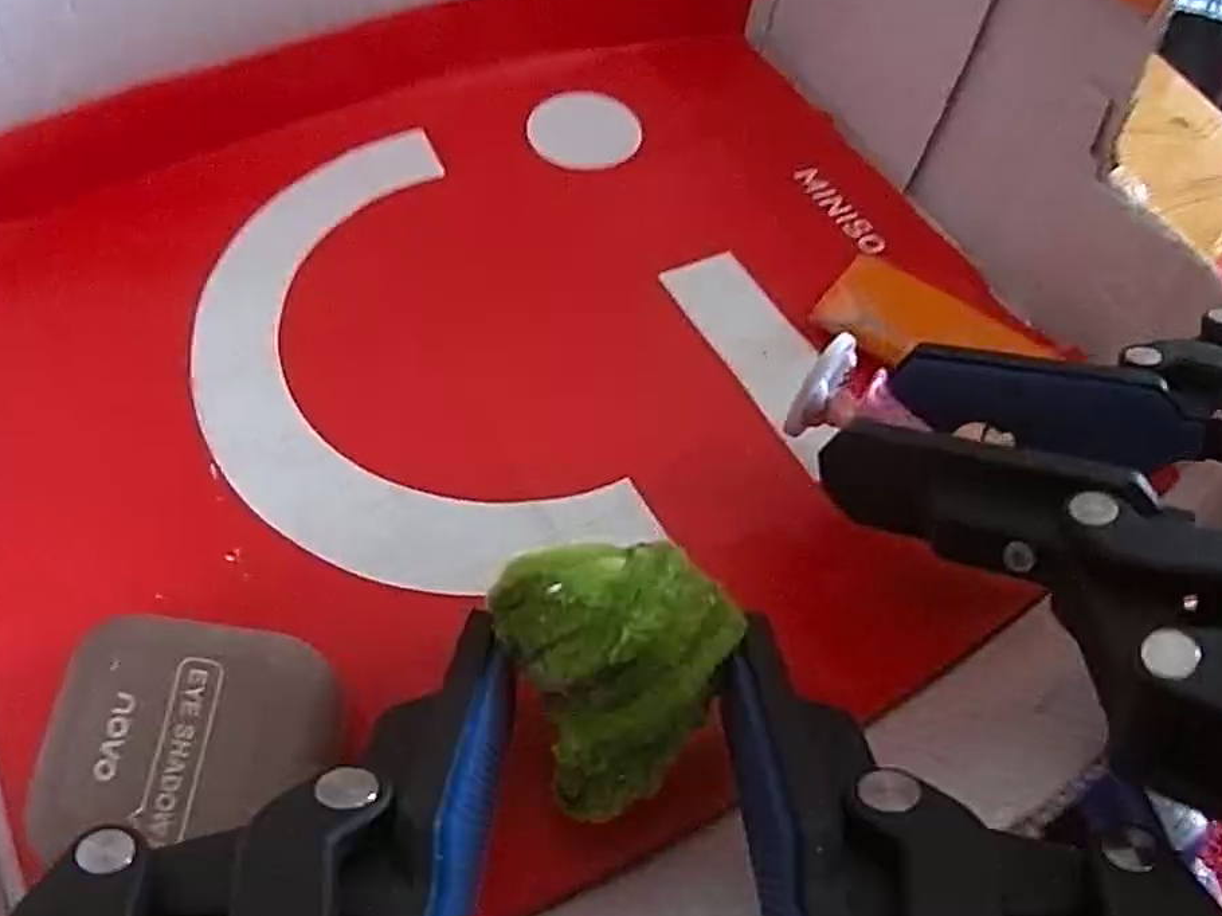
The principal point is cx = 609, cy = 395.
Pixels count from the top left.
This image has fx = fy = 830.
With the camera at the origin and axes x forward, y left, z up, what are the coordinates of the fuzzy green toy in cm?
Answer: (10.2, 0.0, -2.9)
